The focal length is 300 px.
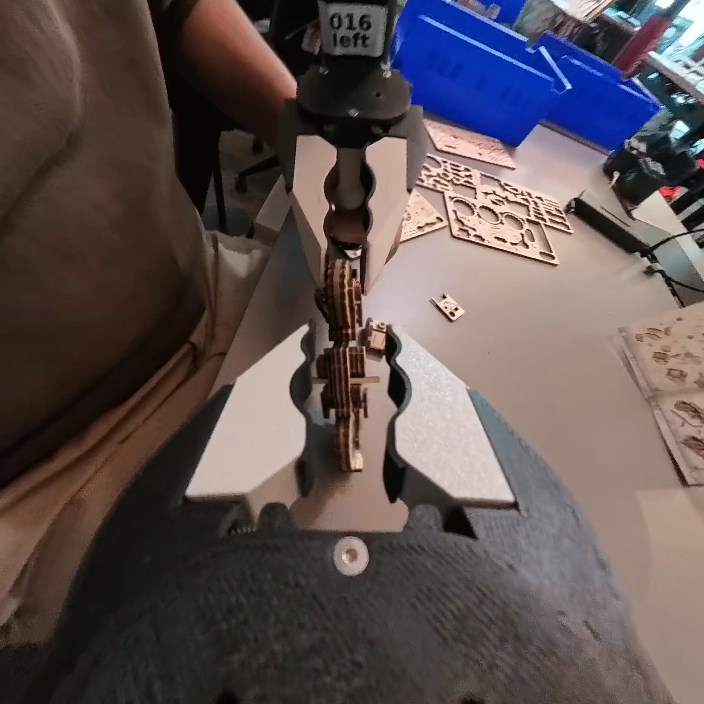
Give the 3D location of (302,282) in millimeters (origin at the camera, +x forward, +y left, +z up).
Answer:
(268, 45, 63)

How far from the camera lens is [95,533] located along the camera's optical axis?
0.216 metres

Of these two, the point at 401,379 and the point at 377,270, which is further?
the point at 377,270

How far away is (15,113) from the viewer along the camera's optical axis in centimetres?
12.8

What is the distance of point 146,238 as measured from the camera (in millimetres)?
210

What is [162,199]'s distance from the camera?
8.65 inches

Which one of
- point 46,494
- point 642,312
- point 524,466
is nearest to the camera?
point 524,466

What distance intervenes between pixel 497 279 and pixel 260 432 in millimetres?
357

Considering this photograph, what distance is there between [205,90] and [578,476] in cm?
51.6

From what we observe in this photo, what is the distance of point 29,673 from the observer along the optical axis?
0.219 meters

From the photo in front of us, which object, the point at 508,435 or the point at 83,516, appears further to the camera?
the point at 83,516

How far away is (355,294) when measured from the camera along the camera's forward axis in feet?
0.499

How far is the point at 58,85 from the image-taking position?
143 millimetres

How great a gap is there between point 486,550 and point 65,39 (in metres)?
0.268

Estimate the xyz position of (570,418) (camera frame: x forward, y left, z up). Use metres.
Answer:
(0.280, -0.207, -0.063)

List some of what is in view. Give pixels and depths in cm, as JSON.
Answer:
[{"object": "bench", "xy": [533, 381], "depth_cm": 29.0}]

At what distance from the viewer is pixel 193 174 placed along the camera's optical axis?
40.3 centimetres

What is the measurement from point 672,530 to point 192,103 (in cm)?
63.4
